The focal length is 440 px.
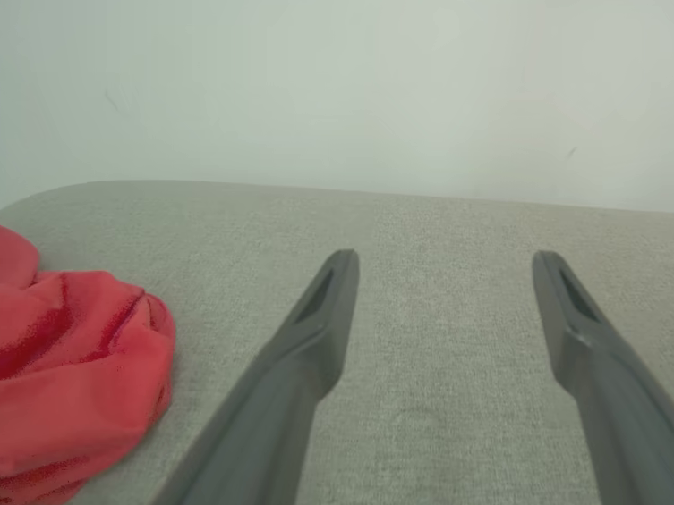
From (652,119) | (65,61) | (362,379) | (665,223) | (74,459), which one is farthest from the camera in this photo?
(65,61)

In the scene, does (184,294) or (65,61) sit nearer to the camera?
(184,294)

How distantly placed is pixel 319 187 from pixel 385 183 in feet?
0.297

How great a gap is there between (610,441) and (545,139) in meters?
0.554

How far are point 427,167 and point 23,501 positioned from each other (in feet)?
1.665

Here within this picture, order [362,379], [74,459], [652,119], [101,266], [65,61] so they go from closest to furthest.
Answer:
[74,459] < [362,379] < [101,266] < [652,119] < [65,61]

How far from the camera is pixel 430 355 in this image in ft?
0.741

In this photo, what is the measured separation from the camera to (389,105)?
54.4 cm

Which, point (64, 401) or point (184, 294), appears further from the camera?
point (184, 294)

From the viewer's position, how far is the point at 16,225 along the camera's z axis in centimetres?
38.6

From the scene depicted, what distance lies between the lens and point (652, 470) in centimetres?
5.3

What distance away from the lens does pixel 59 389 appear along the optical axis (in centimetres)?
19.5

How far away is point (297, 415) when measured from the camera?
0.076 metres

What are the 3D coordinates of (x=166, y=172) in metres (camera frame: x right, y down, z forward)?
(-0.221, -0.107, 0.632)

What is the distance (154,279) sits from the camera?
0.985 ft

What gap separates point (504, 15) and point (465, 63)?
67 mm

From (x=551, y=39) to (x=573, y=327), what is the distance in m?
0.525

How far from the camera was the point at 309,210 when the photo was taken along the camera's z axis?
375mm

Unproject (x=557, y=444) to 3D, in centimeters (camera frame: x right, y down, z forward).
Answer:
(9.7, 8.7, 17.7)

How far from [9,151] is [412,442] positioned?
684mm

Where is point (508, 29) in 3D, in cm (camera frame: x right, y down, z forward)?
(19.9, -26.4, 47.8)

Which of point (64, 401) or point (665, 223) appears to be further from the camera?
point (665, 223)

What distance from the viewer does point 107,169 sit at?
642mm
